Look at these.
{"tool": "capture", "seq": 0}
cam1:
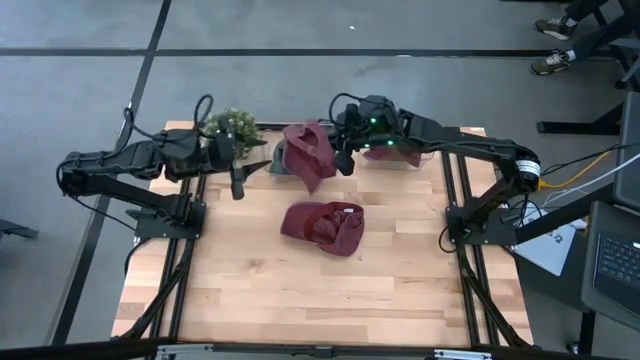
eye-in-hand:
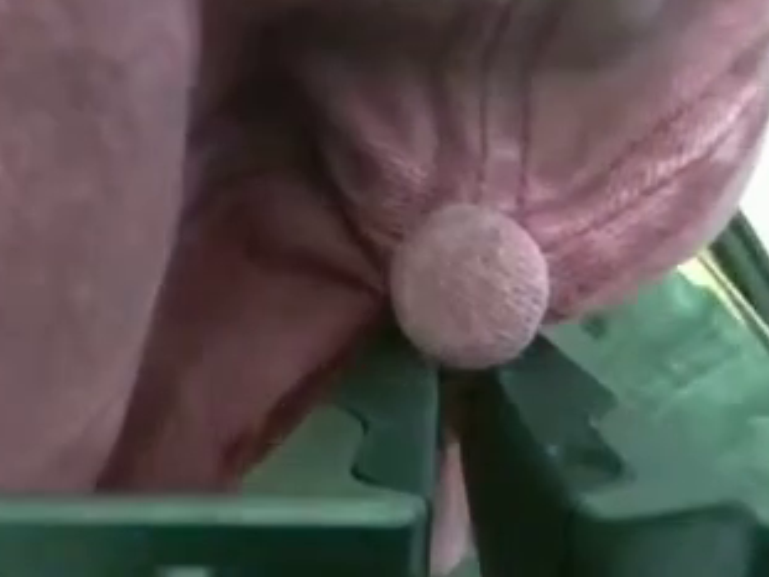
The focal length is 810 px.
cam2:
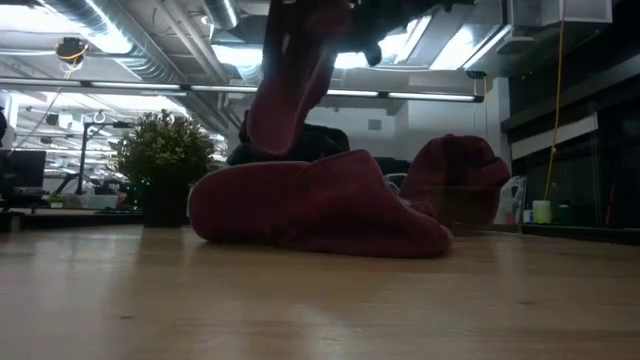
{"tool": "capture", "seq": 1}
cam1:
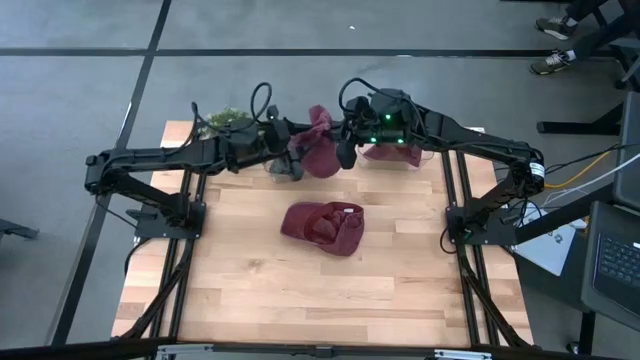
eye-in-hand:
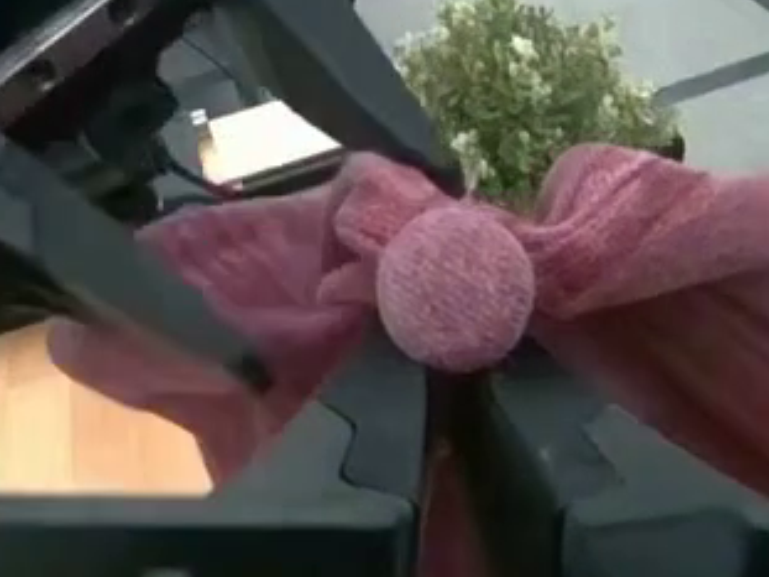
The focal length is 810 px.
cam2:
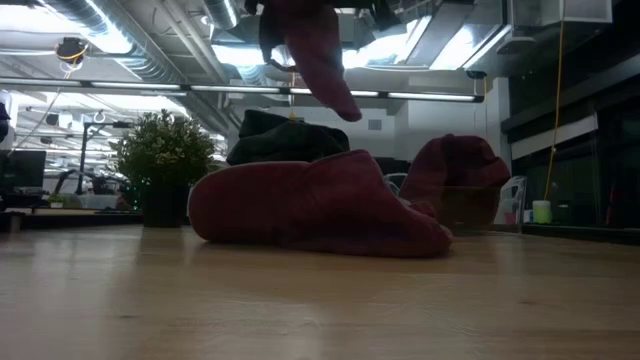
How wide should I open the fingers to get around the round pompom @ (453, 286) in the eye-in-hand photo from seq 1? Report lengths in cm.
1.8 centimeters.
